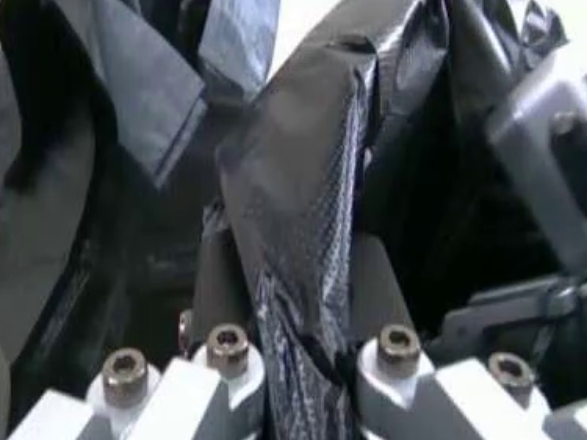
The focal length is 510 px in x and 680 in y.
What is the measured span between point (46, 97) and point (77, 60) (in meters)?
0.032

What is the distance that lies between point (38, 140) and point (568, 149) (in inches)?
11.72

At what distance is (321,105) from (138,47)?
24.2cm

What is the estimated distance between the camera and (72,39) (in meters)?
0.283

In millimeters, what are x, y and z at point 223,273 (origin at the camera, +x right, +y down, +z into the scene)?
(-16, 9, 115)

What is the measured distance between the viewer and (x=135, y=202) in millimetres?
337

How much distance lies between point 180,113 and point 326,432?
262mm

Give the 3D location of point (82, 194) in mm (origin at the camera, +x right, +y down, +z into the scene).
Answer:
(-134, -12, 309)

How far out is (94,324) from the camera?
331mm

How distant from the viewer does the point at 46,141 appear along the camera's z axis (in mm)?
316

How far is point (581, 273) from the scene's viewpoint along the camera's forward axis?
14.8 cm

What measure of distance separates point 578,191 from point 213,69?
0.268 m

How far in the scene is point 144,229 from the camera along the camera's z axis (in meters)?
0.346

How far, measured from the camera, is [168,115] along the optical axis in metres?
0.330

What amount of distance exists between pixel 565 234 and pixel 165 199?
0.264m

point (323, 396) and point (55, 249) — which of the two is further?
point (55, 249)

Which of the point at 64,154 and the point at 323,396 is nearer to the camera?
the point at 323,396

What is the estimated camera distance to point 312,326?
98 mm

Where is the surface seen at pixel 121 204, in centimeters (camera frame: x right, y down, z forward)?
(-11.6, -0.8, 33.0)

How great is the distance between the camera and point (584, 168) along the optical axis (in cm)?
13.8
